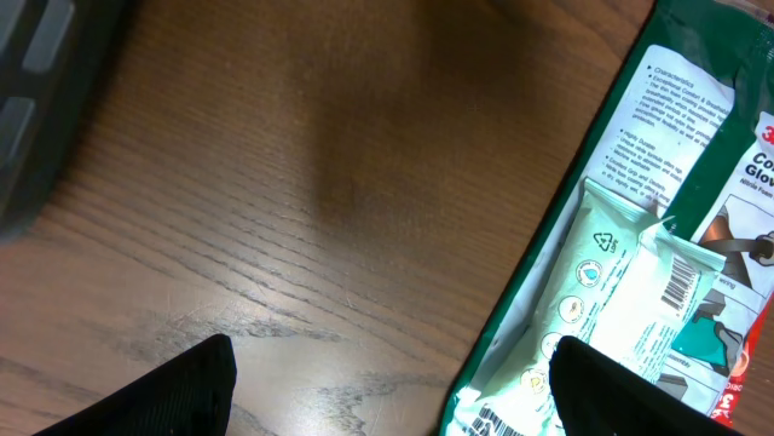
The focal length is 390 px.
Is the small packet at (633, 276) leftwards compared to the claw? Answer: No
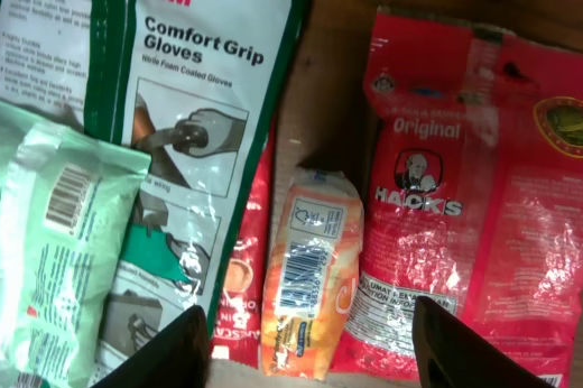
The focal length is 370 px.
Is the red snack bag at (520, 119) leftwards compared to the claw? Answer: No
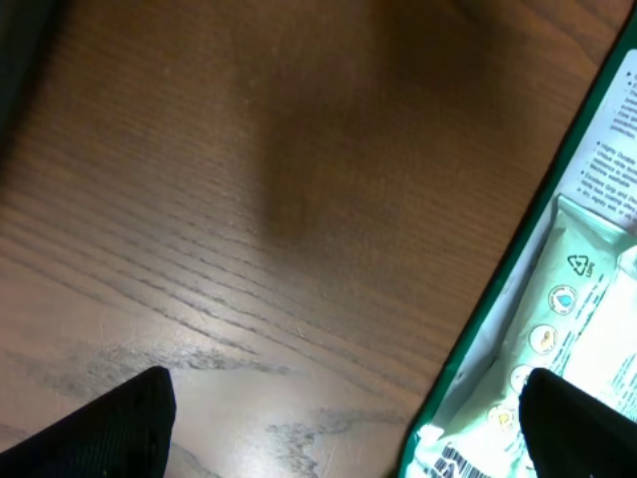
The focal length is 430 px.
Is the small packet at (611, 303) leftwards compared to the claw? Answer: No
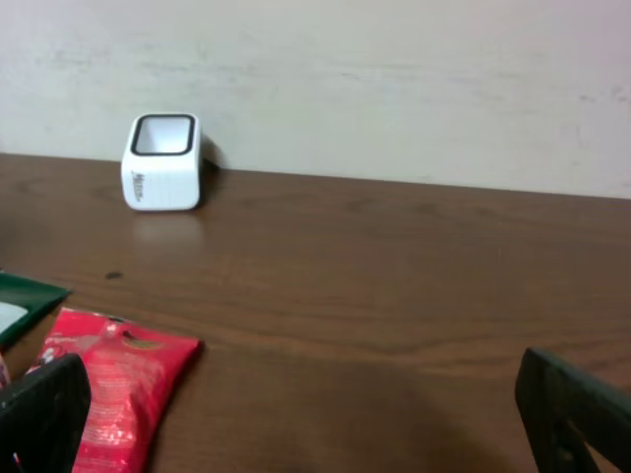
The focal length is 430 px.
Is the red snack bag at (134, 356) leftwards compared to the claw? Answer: Yes
